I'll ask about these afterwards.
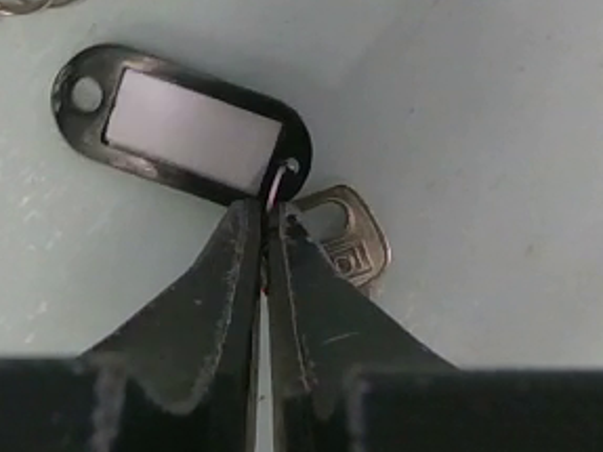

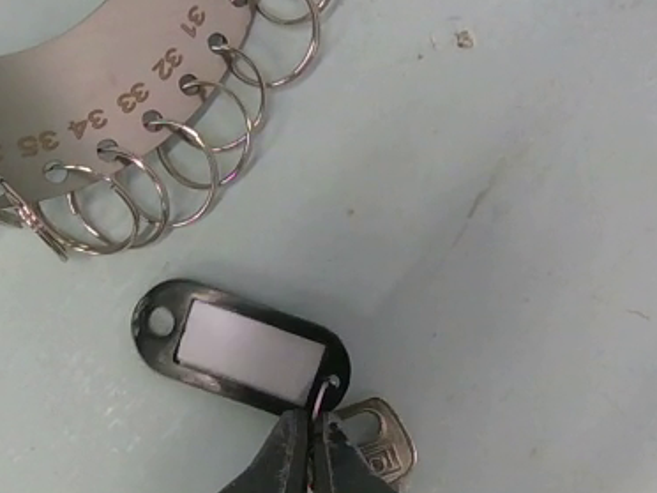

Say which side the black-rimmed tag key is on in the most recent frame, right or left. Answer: Left
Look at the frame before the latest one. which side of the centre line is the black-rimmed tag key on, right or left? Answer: Left
